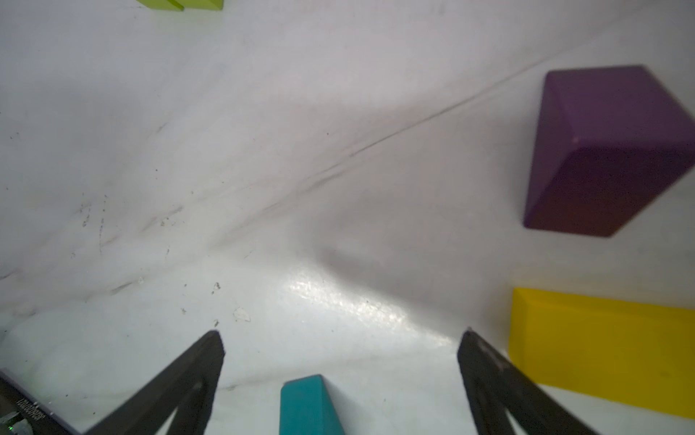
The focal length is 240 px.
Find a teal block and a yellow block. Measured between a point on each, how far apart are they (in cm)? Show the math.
Teal block: at (308, 407), depth ≈ 13.3 cm
Yellow block: at (602, 346), depth ≈ 8.6 cm
Offset across the image ≈ 12.4 cm
Depth offset = 13.3 − 8.6 = 4.7 cm
Straight-line distance = √(offset across the image² + depth offset²) = √(12.4² + 4.7²) = 13.3 cm
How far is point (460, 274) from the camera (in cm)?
11.1
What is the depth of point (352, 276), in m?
0.13
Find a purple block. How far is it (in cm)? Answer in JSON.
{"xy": [609, 150], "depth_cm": 6.8}
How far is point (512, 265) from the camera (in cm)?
10.4
